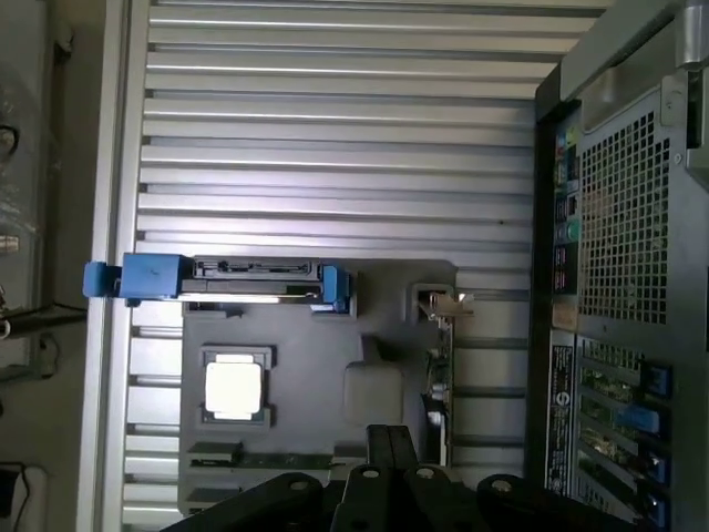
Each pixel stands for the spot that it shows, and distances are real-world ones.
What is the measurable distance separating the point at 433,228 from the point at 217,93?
21.3 cm

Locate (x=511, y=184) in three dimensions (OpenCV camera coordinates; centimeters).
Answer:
(12.9, -7.1, 35.5)

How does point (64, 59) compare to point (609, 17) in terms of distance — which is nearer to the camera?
point (609, 17)

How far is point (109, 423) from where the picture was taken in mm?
353

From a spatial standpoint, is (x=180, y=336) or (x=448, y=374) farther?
(x=180, y=336)

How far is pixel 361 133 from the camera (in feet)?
1.181

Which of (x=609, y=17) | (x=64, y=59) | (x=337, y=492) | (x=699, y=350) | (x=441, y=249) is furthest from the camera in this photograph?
(x=64, y=59)

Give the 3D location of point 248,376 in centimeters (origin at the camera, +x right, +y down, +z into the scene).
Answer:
(-7.9, 8.0, 33.0)

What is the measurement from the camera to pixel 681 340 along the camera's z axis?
0.654 feet

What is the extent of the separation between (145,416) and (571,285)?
1.125 ft

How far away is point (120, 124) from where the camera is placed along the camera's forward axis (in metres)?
0.369

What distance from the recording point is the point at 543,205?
1.111ft

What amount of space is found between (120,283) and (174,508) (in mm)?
239

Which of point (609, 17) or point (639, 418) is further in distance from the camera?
point (609, 17)

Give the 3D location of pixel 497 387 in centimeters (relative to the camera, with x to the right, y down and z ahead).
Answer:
(11.6, 9.3, 34.8)

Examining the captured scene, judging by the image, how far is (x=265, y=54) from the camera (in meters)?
0.364

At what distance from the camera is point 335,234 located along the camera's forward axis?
357 millimetres

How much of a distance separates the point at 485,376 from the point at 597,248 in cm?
13.3

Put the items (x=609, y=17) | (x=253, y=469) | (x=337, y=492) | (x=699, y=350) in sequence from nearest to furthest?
(x=337, y=492)
(x=699, y=350)
(x=609, y=17)
(x=253, y=469)

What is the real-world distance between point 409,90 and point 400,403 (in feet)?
0.866

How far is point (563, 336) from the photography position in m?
0.332

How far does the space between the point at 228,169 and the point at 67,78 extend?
1.230 metres

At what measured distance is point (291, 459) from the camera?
331 millimetres
